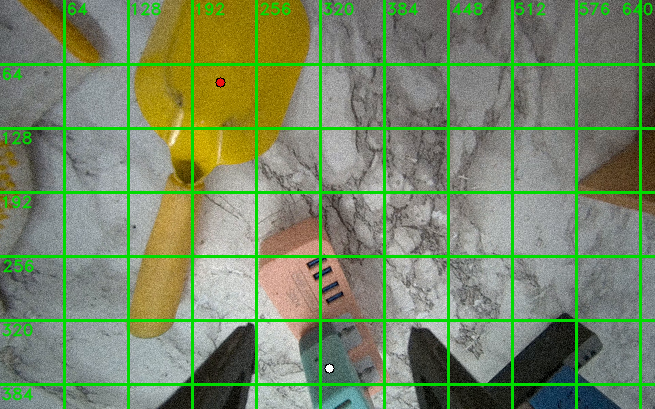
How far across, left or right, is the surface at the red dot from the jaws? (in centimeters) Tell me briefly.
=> Just about 5.1 cm left.
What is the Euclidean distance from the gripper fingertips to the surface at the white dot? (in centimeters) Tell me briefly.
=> Something like 5.4 cm.
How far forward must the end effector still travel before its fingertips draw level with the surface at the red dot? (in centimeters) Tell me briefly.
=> About 5.8 cm along the axis.
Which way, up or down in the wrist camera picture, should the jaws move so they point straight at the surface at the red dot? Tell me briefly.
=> Up, in the camera frame.
